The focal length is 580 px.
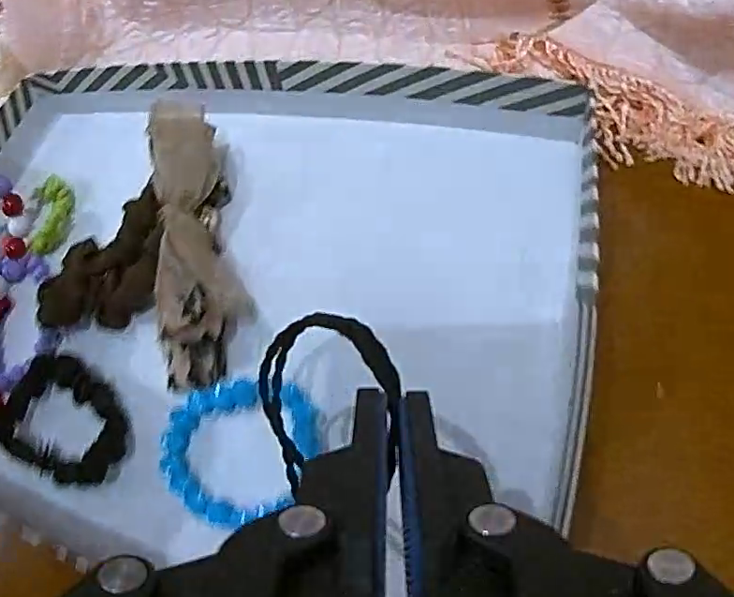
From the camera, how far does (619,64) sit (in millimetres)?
255

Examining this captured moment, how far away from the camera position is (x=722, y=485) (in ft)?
0.561

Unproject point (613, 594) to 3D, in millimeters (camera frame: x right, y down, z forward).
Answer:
(34, 42, 67)

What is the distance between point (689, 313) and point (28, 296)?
309 millimetres

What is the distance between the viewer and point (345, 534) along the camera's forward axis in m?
0.082

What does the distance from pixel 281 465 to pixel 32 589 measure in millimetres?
129

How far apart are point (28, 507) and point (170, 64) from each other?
0.744ft

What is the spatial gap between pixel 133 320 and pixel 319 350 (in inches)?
3.50

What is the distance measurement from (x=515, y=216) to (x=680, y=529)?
0.468 ft

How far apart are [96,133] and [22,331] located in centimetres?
12.9

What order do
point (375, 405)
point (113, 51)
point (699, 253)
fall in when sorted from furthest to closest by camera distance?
point (113, 51), point (699, 253), point (375, 405)

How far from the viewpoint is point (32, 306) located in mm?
256

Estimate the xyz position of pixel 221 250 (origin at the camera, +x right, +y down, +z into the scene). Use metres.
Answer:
(-0.065, -0.021, 0.252)

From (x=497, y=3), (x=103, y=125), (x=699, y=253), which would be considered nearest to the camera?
(x=699, y=253)

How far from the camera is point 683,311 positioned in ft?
0.674

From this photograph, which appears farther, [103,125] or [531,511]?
[103,125]

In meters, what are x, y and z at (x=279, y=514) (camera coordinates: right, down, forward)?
(-0.013, 0.033, 0.082)

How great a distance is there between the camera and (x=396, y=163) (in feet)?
0.845

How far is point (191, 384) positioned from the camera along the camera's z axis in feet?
0.701

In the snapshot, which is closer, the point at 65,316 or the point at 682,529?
the point at 682,529

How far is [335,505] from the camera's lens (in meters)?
0.089

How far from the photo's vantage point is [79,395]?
0.716 ft

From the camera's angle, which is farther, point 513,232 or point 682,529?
point 513,232
